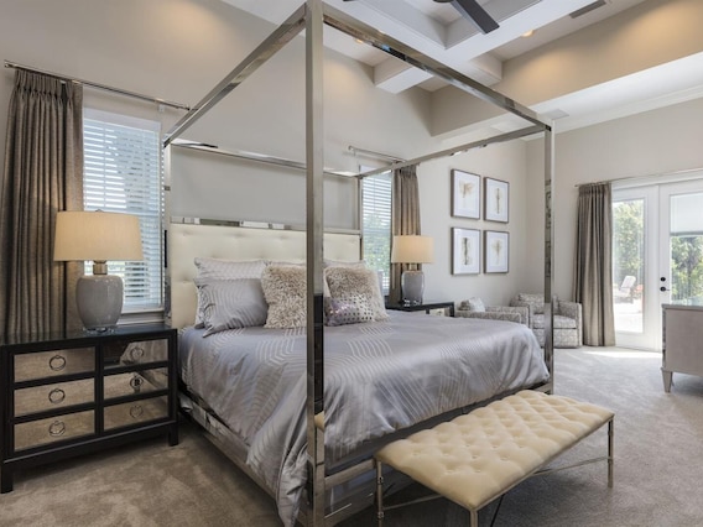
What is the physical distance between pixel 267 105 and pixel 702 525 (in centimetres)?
393

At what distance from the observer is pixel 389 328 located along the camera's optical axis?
266 centimetres

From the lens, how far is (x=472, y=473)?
4.72ft

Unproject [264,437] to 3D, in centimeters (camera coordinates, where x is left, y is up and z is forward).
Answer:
(36, -71, 170)

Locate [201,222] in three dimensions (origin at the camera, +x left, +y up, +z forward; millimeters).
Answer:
(1172, 325, 3255)

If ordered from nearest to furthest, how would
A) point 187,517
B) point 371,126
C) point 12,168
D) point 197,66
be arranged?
point 187,517 < point 12,168 < point 197,66 < point 371,126

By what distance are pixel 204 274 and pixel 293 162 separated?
52.5 inches

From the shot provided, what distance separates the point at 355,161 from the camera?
439cm

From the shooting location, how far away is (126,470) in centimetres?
229

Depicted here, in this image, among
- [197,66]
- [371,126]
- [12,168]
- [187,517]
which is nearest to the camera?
[187,517]

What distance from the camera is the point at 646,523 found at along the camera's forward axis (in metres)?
1.76

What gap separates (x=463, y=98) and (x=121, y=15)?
136 inches

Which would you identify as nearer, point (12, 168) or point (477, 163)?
point (12, 168)

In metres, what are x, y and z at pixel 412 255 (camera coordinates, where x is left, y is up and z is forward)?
(-0.66, 0.09, 4.37)

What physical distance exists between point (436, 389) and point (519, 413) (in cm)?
42

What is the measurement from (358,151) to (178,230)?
2064mm

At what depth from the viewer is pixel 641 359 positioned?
4.80 meters

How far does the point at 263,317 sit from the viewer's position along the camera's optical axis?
2.78 meters

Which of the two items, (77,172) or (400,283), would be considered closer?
(77,172)

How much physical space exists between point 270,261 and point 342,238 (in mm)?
938

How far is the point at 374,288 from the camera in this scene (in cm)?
316

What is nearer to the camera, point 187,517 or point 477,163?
point 187,517

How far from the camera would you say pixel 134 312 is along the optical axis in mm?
3001
